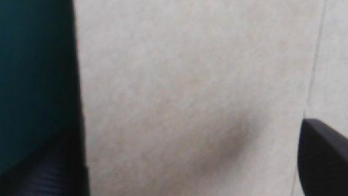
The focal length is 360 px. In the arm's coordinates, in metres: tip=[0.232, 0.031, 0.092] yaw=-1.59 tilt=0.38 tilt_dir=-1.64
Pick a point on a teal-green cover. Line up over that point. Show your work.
Teal-green cover: at (5, 8)
Where the gripper would land: (189, 150)
Offset right in the picture ≈ -0.047 m
Offset up in the picture ≈ 0.050 m
Picture right, in the arm's axes = (cos(yaw), sin(yaw)) = (cos(-1.59), sin(-1.59)) = (-0.019, -1.000)
Picture up, in the arm's axes = (-sin(yaw), cos(yaw)) = (1.000, -0.019)
Move = offset right * picture right + offset up * picture up = -0.047 * (-0.019, -1.000) + 0.050 * (1.000, -0.019) = (0.051, 0.046) m
Target = tip + move = (0.232, 0.031) + (0.051, 0.046) = (0.283, 0.077) m
Length of the move = sqrt(0.051^2 + 0.046^2) = 0.069 m
Lined up to begin with (within 0.02 m)? 0.069 >= 0.02, so no
